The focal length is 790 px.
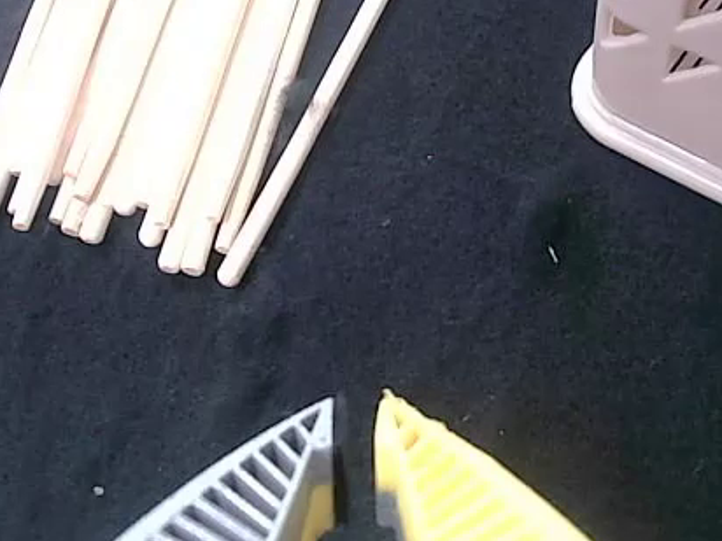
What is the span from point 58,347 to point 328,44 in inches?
4.06

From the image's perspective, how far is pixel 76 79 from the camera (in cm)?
22.1

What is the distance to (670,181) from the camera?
0.183 m

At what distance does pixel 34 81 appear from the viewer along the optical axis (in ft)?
0.733

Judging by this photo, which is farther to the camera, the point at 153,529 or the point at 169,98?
the point at 169,98

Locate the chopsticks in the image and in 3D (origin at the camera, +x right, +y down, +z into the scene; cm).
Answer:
(174, 60), at (-5.0, -5.7, 21.8)

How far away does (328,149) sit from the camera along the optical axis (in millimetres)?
201

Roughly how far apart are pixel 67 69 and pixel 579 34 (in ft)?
0.453

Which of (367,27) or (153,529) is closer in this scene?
(153,529)

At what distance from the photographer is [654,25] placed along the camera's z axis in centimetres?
15.5

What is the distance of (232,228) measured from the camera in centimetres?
19.5

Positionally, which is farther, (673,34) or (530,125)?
(530,125)

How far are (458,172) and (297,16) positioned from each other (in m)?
0.066

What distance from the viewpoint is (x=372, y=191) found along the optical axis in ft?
0.637

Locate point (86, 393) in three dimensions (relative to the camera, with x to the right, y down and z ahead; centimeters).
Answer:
(-6.3, 2.8, 18.6)

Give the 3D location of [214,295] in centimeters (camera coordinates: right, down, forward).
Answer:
(-3.5, 0.6, 19.0)

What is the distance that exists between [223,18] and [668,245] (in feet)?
0.432

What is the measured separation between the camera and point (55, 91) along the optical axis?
0.221 metres
